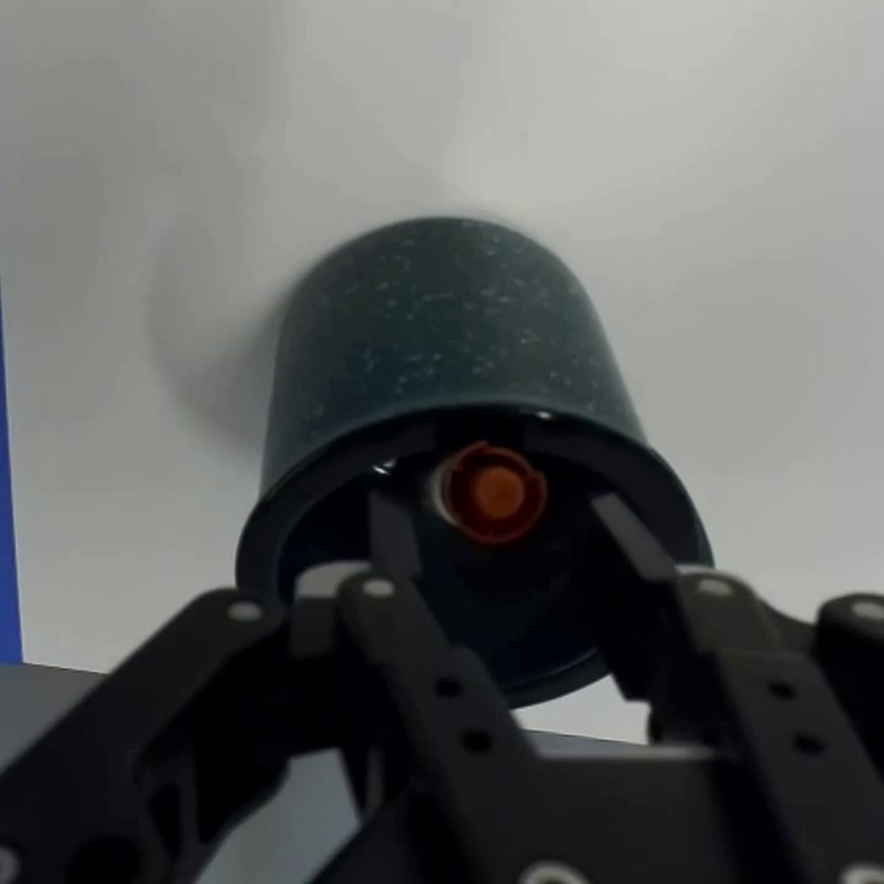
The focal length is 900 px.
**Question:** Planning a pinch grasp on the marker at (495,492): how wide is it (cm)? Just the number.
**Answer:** 2.0

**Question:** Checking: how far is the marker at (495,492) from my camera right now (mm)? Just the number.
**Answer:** 160

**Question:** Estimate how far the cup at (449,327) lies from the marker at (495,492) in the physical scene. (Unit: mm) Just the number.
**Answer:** 49

